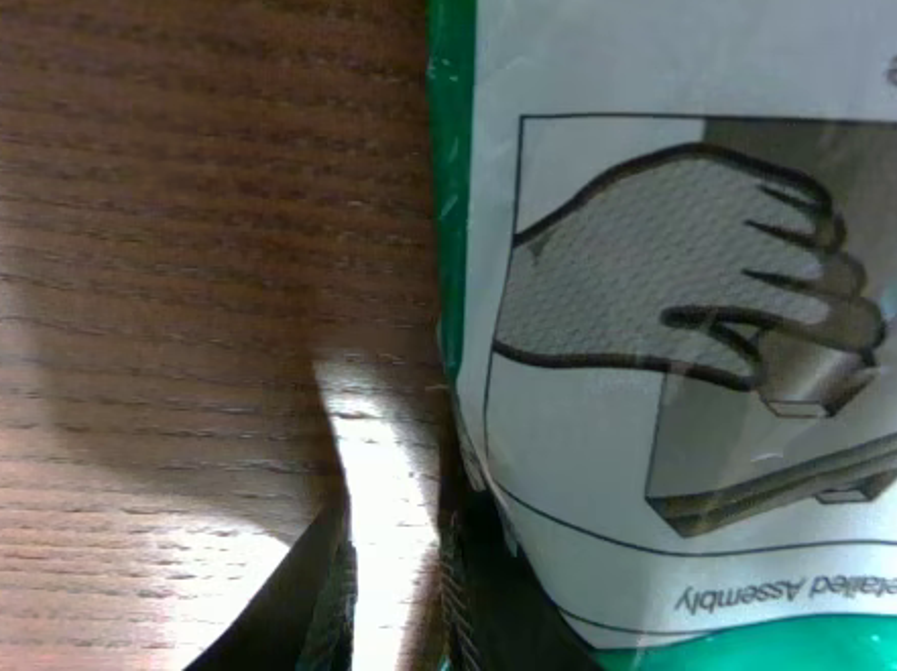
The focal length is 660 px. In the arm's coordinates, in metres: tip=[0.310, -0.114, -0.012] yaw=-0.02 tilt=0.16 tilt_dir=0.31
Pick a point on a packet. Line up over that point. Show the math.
Packet: pixel (721, 344)
Spot straight below the gripper: (389, 532)
Error right in the image: about 0.029 m
Error up in the image: about 0.041 m
Image right, in the arm's axes = (cos(yaw), sin(yaw)) = (cos(-0.02), sin(-0.02)) = (1.000, -0.020)
Image up, in the arm's axes = (-sin(yaw), cos(yaw)) = (0.020, 1.000)
Move = error right * image right + error up * image up = 0.029 * (1.000, -0.020) + 0.041 * (0.020, 1.000) = (0.030, 0.040) m
New position = tip + move = (0.310, -0.114) + (0.030, 0.040) = (0.340, -0.074) m
Length of the move = sqrt(0.030^2 + 0.040^2) = 0.050 m
Lined up before moving (within 0.02 m)? 0.050 >= 0.02, so no
